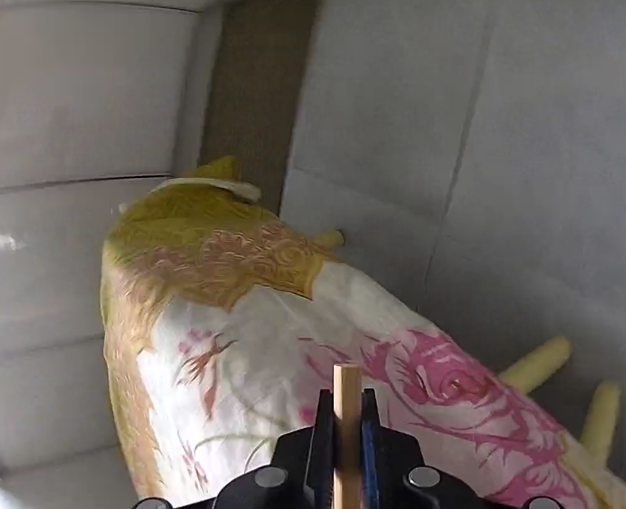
So how much further back is the spot at (158,370) than the spot at (525,456), then?
Around 2.8 in

whats closer to the camera the spot at (361,142) or the spot at (424,161)
The spot at (424,161)

Give the depth of the spot at (84,410) relative to the camera.
Around 35.0 in

Between the spot at (424,161) and the spot at (525,456), what's the distance?
Around 13.8 in

The spot at (218,168) and the spot at (361,142): distance?
Around 7.5 in

Is the spot at (218,168) more than 10 in from where the picture was taken? True or false?
True

Give me the direct distance from the spot at (158,370) to the spot at (84,410).
Around 37.2 in

